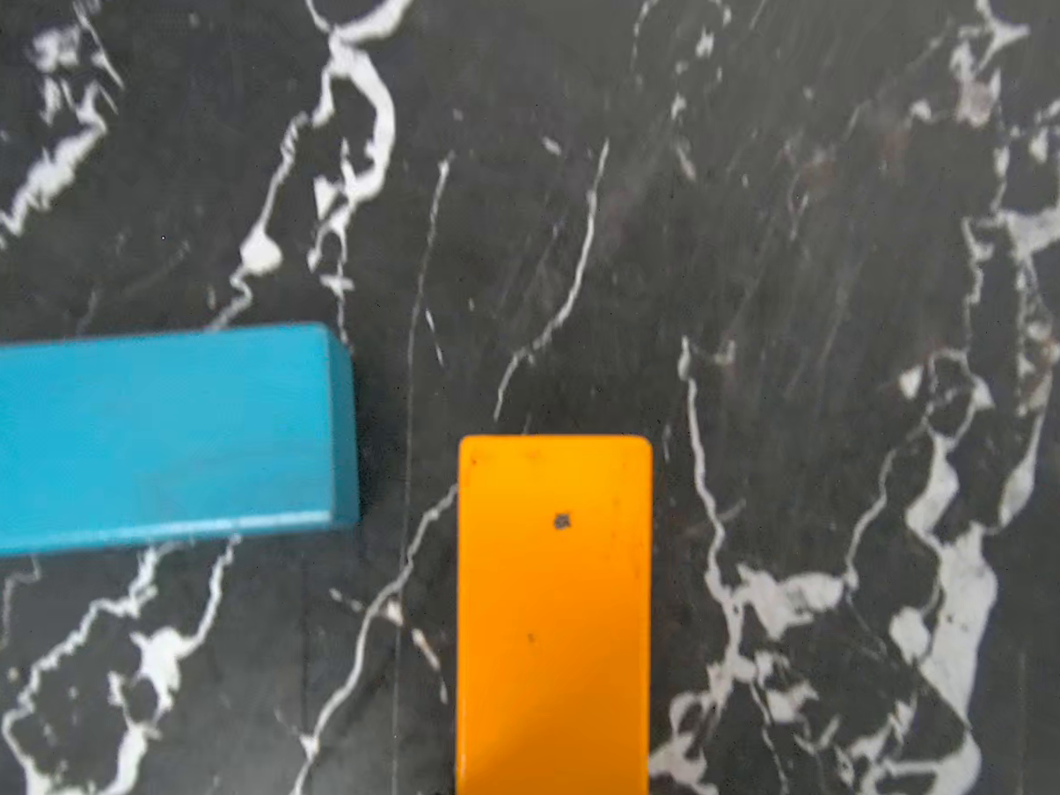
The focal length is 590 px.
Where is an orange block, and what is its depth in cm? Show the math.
Position in the image: (556, 496)
Opposite edges: (458, 721), (647, 722)
Apparent span = √((647 - 458)² + (722 - 721)²) = 189 px
Actual span ≈ 2.5 cm
Distance = focal length × actual span / apparent span = 590 × 2.5 / 189 = 7.8 cm
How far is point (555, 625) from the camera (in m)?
0.080
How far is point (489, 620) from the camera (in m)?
0.080
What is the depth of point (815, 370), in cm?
11.0
